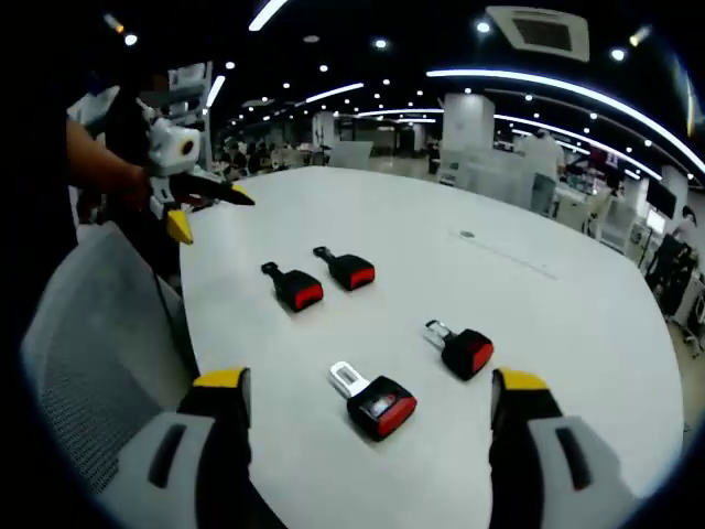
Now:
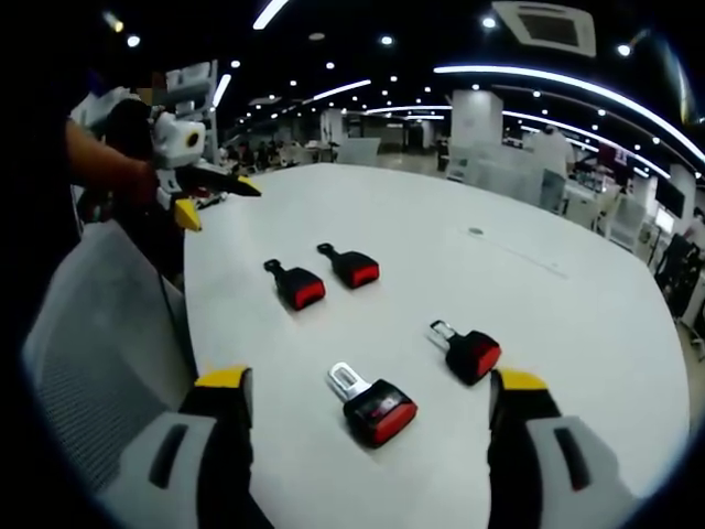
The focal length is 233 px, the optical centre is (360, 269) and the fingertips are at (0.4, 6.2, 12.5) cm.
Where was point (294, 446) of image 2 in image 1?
[299, 442]
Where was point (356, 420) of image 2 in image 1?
[359, 415]
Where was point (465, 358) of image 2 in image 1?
[460, 355]
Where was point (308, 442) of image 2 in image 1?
[313, 438]
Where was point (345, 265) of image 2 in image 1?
[341, 267]
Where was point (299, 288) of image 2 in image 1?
[297, 290]
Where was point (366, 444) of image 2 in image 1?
[369, 438]
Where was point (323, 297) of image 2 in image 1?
[321, 298]
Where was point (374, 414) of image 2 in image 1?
[376, 409]
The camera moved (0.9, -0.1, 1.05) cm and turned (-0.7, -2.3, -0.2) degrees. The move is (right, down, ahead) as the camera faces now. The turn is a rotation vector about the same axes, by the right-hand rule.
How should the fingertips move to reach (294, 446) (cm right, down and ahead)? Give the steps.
Match in image 1: (299, 442)
Lens distortion: too large to triangulate
Depth by eye ~ 15.2 cm
Right of the camera ~ -5.7 cm
Down from the camera ~ 15.3 cm
From the fingertips = (right, down, depth) - fingertips = (-5.7, 15.3, 15.2) - (0.4, 6.2, 12.5) = (-6.1, 9.1, 2.7) cm
Between the fingers? no
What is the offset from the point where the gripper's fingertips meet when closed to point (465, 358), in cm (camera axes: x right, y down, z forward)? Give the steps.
Match in image 1: (460, 355)
Lens distortion: too large to triangulate
Depth by eye ~ 20.1 cm
Right of the camera ~ 10.3 cm
Down from the camera ~ 8.8 cm
From the fingertips = (right, down, depth) - fingertips = (10.3, 8.8, 20.1) - (0.4, 6.2, 12.5) = (9.9, 2.6, 7.6) cm
Between the fingers? no
